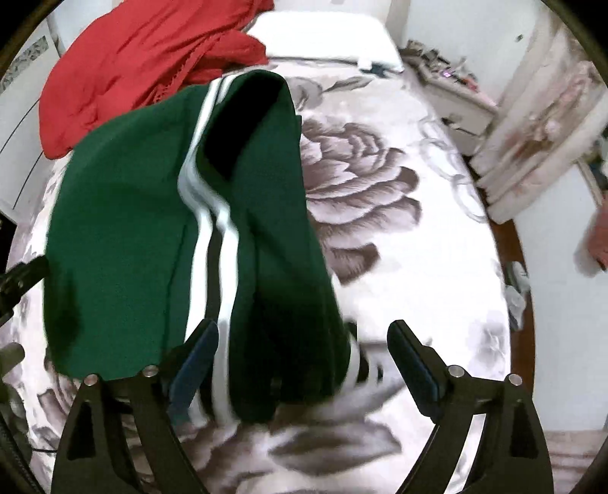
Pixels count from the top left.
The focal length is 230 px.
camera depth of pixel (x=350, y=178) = 0.410 metres
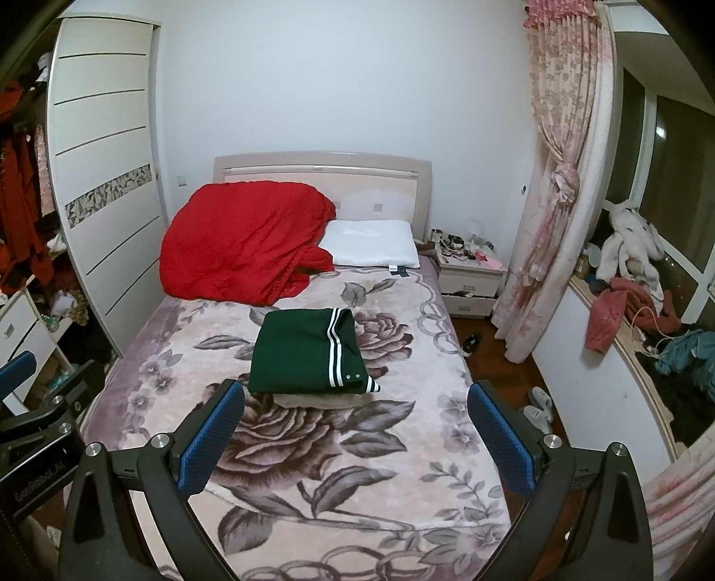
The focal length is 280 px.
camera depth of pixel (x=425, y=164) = 1.533 metres
